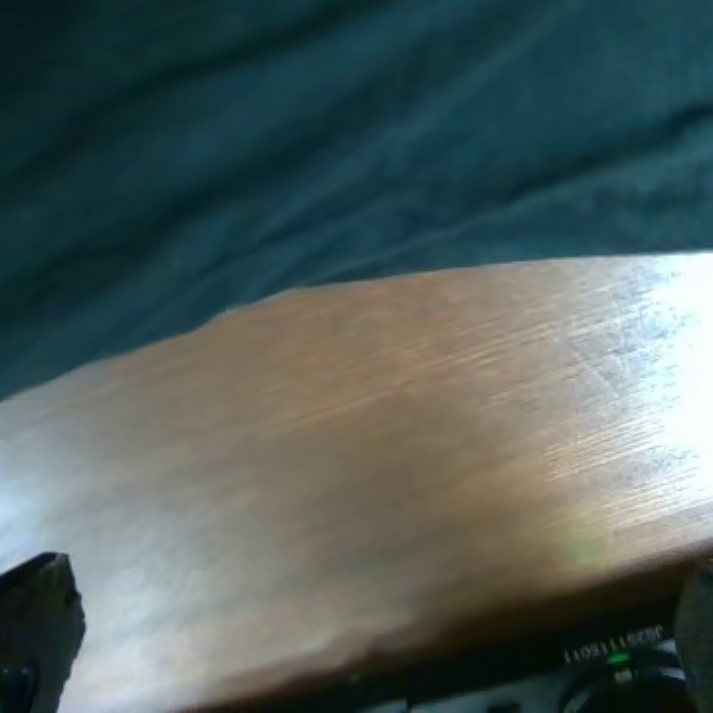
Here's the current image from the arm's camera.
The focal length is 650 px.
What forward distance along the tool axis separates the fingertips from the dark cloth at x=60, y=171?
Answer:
16.2 cm
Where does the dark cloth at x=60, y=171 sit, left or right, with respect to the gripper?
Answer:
Left
